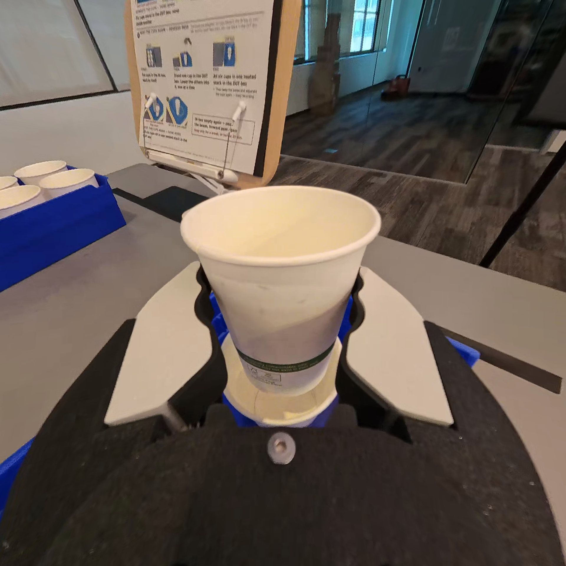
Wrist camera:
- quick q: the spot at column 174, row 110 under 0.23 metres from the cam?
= nope
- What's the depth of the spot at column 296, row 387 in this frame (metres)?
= 0.142
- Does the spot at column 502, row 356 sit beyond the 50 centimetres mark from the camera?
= nope
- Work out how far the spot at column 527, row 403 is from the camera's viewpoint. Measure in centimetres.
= 23.9
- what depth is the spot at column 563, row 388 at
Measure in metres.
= 0.247
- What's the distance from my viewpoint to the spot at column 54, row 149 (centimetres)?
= 217.7
